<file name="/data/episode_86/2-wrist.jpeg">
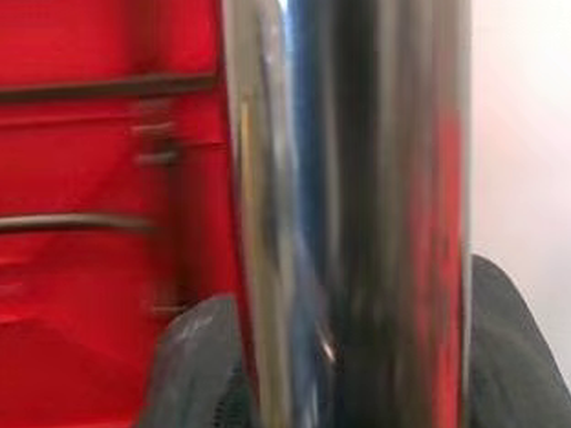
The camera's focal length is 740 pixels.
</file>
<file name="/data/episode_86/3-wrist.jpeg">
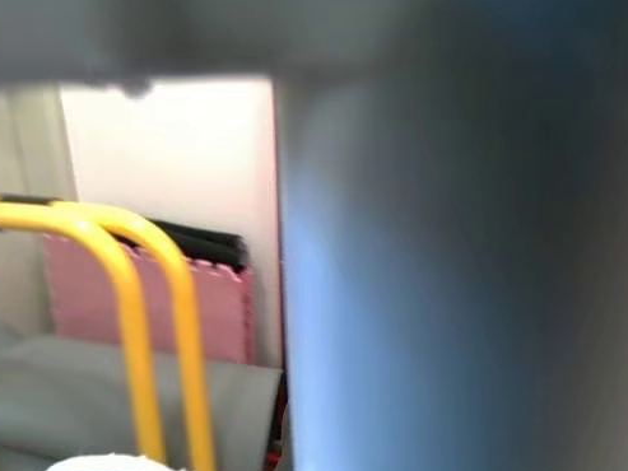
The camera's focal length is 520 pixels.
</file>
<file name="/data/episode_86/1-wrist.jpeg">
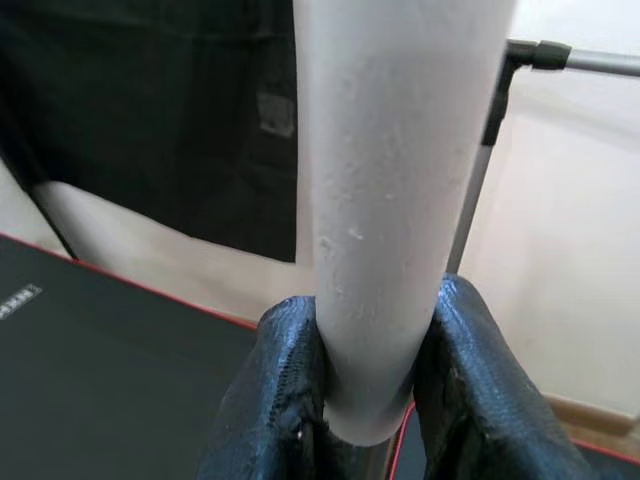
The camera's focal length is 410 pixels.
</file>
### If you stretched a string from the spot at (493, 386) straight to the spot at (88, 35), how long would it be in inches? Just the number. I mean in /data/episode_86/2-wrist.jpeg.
25.2

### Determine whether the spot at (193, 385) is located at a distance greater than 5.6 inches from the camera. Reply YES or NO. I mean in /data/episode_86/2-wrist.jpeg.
NO

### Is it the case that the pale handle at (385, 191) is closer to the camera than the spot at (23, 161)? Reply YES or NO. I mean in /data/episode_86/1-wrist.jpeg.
YES

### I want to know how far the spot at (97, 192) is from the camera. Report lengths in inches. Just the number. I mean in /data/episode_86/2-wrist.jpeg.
27.9

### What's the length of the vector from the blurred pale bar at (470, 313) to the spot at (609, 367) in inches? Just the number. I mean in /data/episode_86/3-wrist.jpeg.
1.1

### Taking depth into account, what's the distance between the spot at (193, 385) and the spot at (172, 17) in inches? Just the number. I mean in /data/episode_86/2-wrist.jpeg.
24.4

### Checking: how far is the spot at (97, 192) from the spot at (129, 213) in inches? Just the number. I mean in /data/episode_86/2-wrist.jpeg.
1.4

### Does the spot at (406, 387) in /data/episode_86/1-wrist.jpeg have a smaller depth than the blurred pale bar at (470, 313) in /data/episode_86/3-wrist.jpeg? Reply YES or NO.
NO

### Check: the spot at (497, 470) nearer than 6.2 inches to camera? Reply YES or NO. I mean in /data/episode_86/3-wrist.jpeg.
YES

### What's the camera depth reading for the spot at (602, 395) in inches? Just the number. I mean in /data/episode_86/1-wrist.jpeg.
32.4

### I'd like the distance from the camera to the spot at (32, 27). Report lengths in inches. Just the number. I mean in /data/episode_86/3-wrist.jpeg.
2.8

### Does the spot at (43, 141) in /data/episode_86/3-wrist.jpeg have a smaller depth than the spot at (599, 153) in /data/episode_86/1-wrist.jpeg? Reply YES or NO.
NO

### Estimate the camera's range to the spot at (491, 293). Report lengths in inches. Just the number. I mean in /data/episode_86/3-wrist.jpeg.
2.3

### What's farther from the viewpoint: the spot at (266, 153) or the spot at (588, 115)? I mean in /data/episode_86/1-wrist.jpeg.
spot at (266, 153)

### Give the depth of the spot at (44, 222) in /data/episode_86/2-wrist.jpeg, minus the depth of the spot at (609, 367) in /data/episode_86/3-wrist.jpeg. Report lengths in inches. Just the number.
25.2

